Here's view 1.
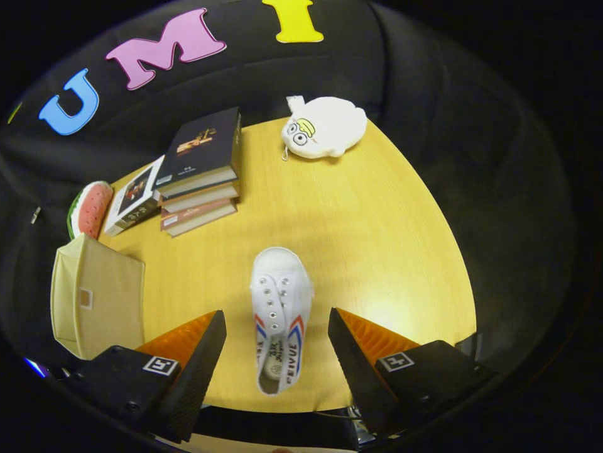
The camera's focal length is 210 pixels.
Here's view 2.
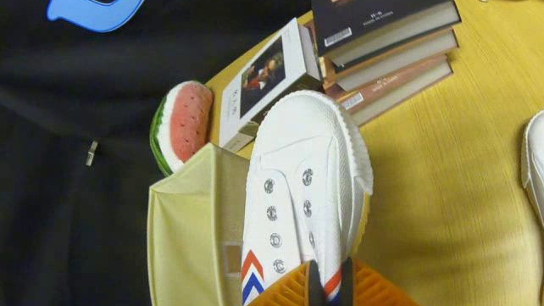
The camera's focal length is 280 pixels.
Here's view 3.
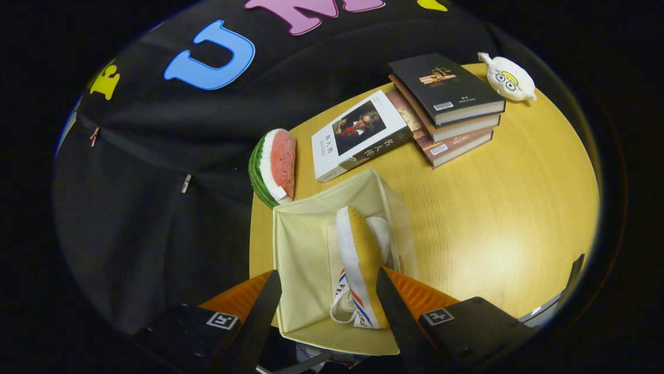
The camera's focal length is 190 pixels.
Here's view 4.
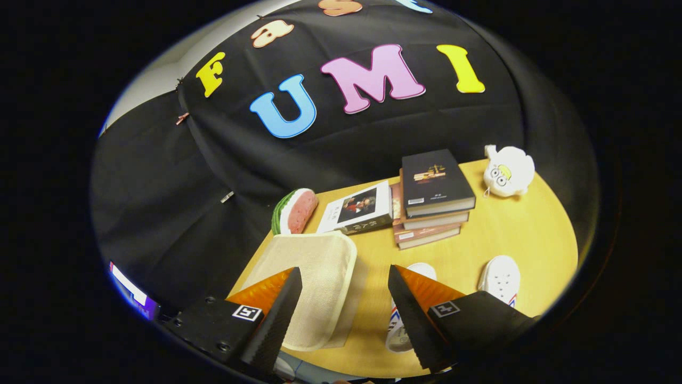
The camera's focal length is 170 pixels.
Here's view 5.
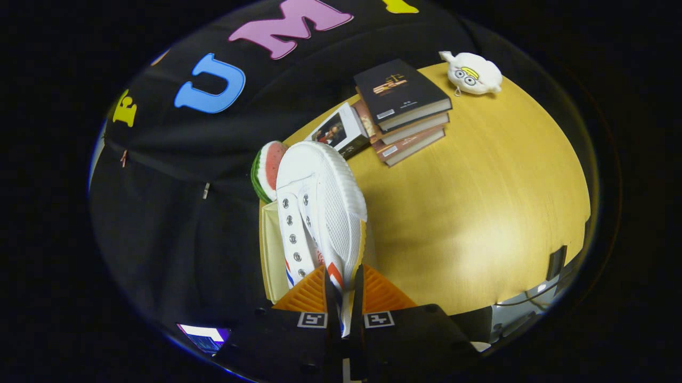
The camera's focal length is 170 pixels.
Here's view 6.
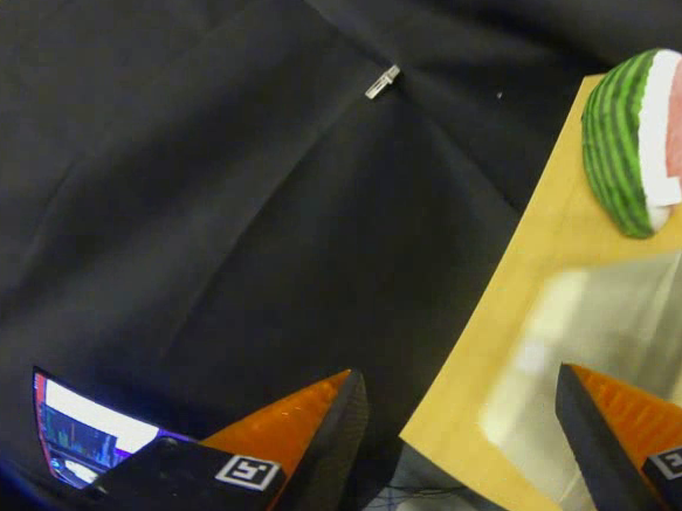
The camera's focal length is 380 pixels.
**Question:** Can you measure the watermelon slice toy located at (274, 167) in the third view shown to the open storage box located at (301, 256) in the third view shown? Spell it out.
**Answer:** Thirty centimetres

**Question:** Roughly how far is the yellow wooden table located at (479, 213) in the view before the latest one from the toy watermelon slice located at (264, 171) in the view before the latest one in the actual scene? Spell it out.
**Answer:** Sixty-four centimetres

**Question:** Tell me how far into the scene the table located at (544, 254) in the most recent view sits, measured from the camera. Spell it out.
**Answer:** Fifty-two centimetres

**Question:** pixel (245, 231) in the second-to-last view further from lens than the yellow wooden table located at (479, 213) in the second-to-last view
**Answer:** Yes

